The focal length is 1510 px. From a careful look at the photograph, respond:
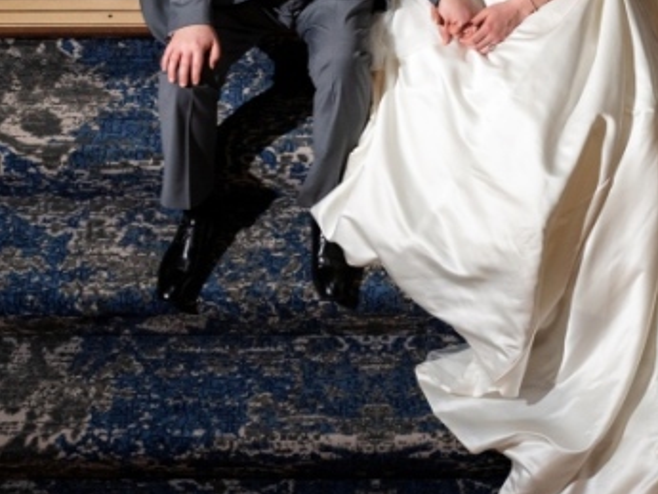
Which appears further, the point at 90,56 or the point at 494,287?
the point at 90,56

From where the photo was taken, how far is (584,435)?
3.37m

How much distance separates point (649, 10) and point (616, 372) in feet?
2.86

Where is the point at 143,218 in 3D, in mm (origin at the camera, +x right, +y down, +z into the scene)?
(-478, -73, 3895)

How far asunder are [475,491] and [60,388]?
1031 millimetres

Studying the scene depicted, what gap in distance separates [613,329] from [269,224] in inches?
36.7

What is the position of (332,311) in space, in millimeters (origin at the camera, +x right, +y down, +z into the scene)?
(8, 159, 3738)

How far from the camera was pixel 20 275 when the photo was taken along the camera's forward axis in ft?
12.3

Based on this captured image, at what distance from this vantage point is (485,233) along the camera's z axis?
11.0 feet

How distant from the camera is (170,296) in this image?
3.68 meters

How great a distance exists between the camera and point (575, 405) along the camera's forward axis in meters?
3.42

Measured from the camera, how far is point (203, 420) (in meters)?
3.61

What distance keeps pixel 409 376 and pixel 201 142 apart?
76 centimetres

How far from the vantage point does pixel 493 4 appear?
3.48m

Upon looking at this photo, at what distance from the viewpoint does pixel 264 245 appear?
151 inches

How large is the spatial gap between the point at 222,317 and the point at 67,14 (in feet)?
3.03

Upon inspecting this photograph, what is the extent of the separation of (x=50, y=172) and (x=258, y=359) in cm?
73

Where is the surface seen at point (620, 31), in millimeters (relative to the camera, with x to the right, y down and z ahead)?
(655, -485, 3427)

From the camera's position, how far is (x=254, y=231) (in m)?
3.85
